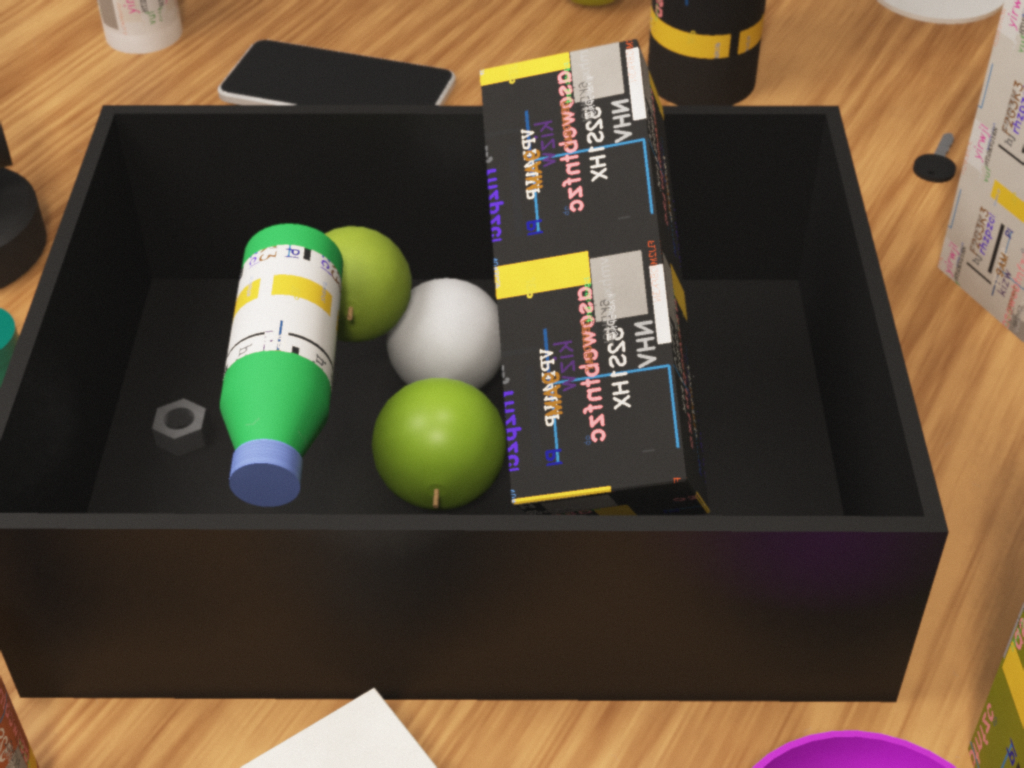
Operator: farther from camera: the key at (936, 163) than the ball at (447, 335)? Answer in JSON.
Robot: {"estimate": true}
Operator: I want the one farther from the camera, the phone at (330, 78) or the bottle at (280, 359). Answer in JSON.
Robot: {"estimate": "phone"}
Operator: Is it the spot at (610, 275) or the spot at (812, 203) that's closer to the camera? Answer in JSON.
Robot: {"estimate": "spot at (610, 275)"}
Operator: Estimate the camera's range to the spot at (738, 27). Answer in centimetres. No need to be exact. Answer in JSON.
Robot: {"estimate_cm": 98}
